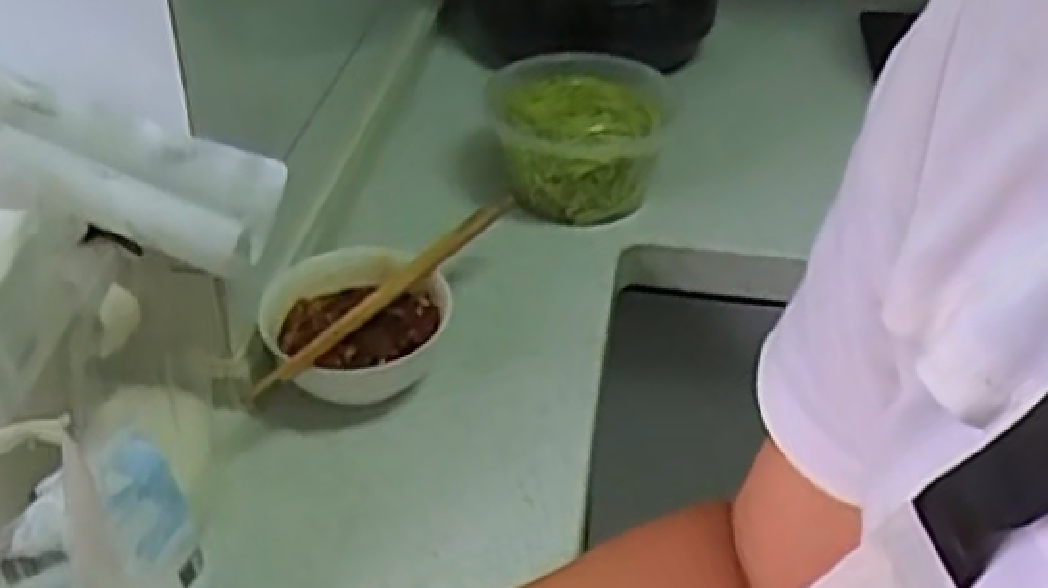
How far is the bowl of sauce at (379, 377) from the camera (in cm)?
77.2
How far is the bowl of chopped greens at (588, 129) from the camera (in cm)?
101.1
